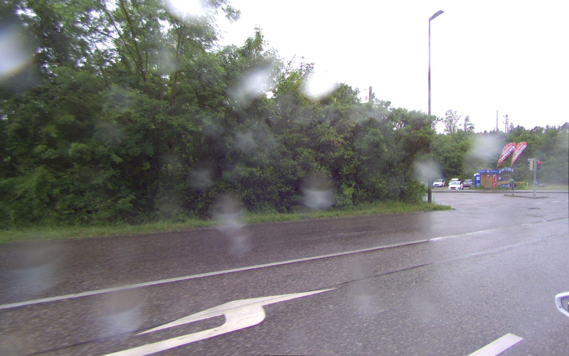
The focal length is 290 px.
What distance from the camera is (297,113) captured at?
12.1 meters

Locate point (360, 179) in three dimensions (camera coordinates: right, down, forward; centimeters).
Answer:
(385, -6, 1514)

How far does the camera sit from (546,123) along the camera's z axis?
6163cm

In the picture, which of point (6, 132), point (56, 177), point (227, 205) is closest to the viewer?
point (6, 132)

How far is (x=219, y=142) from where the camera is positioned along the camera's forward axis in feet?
33.3

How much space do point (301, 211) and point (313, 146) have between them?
15.8 ft

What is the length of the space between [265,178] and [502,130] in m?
75.3

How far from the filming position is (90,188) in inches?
346

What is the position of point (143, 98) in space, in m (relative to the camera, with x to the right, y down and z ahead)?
(-3.96, -2.19, 8.09)

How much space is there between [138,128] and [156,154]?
4.60ft

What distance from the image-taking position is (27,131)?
28.4 feet

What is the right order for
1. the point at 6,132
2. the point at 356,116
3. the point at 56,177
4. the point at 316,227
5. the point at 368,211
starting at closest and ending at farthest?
the point at 6,132
the point at 56,177
the point at 368,211
the point at 316,227
the point at 356,116

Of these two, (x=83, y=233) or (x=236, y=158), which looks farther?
(x=236, y=158)

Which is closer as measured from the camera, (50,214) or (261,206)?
(50,214)

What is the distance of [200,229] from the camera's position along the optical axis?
28.4ft

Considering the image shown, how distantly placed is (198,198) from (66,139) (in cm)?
500

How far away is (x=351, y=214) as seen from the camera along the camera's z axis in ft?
37.0

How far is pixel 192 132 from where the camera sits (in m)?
11.9

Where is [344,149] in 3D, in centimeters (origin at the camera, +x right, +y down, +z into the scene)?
(262, -130, 1313)

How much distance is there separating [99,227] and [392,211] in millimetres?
10083

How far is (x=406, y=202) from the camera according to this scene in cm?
1421

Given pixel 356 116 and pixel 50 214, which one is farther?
pixel 356 116

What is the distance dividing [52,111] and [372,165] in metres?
12.9
